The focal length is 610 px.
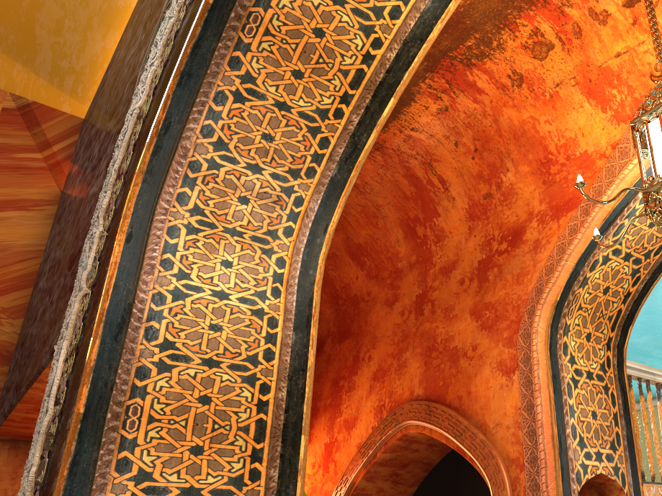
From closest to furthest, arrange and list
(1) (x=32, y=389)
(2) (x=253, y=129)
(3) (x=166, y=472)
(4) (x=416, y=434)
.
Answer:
(3) (x=166, y=472), (2) (x=253, y=129), (1) (x=32, y=389), (4) (x=416, y=434)

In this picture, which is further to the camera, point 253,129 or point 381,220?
point 381,220

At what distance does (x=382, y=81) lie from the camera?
3.69 m

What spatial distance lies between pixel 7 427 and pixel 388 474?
361cm

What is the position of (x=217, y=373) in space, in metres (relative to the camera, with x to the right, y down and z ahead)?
(-0.57, 0.67, 3.42)

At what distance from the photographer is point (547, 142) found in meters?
5.18

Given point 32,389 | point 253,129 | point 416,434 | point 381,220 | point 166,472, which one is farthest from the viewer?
point 381,220

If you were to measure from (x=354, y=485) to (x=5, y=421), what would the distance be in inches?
129

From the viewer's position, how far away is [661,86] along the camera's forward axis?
321 cm

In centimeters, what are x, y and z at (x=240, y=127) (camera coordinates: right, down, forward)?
(-48, -66, 365)

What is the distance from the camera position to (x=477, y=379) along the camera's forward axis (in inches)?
212

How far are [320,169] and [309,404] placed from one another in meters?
1.40

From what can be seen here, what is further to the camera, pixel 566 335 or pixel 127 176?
pixel 566 335

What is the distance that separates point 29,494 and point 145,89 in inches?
76.7

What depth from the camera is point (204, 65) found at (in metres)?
3.47

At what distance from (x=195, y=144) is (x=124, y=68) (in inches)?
104

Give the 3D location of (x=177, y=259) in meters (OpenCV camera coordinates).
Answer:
(-0.79, 0.07, 3.57)

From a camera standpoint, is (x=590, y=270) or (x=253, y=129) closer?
(x=253, y=129)

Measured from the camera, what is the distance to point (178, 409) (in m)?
3.26

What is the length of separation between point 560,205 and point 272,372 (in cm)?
294

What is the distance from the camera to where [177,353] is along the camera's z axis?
3.37 meters

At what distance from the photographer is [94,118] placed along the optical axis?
23.7ft

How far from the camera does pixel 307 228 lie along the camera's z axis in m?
3.94
